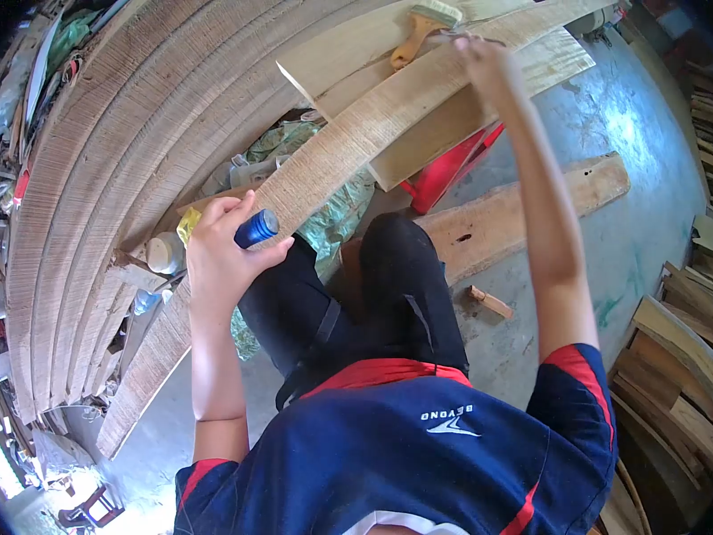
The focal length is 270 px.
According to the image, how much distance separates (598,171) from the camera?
715 mm

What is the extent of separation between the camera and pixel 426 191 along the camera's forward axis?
63.2cm

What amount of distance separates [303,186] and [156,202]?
0.59 meters

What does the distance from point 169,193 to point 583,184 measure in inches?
54.82

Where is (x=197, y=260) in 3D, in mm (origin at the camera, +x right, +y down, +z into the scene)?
(-160, -9, 242)

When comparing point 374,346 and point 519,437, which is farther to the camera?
point 374,346

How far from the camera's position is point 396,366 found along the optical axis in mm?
432

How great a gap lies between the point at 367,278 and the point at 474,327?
0.42 meters

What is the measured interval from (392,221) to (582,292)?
0.46 meters

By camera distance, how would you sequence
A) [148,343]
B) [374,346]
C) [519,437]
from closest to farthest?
[519,437], [148,343], [374,346]

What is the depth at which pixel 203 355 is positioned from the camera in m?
0.27

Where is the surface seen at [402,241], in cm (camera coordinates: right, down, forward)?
(10.2, -5.7, 59.8)

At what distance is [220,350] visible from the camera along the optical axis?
0.887ft

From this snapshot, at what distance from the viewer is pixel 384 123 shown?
29.2 cm

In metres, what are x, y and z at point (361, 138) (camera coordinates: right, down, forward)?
(0.006, -0.150, 0.295)

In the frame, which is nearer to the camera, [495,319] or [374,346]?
[374,346]

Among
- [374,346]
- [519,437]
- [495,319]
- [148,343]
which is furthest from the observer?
[495,319]

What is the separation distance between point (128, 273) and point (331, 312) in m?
0.67

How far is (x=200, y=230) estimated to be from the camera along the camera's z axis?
0.782ft

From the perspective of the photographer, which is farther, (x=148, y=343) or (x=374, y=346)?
(x=374, y=346)

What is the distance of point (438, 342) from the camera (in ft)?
1.54

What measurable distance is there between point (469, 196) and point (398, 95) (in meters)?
0.62

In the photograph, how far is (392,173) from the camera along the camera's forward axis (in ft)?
1.04
